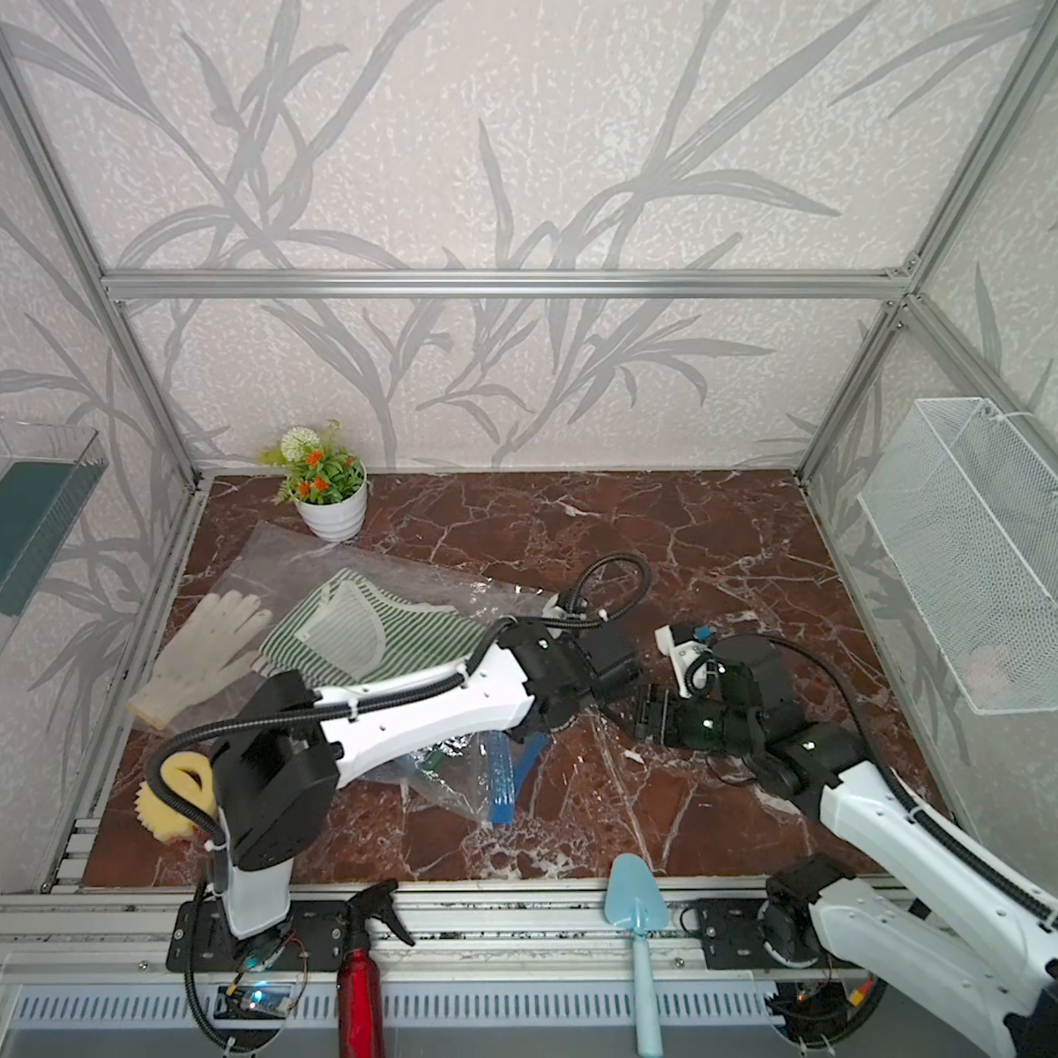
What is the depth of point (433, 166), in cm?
85.7
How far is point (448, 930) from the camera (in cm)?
76.6
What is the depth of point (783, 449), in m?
1.239
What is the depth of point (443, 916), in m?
0.772
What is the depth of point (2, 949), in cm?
75.1
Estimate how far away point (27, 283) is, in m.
0.837
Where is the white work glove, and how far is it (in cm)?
(221, 624), 101.6 cm
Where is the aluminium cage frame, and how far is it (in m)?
(15, 943), 0.763 m
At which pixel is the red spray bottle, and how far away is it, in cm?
(360, 986), 69.5 cm
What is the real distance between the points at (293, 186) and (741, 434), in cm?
87.3
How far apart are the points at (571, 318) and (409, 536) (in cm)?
45.1
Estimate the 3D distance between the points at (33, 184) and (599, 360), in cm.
83.5
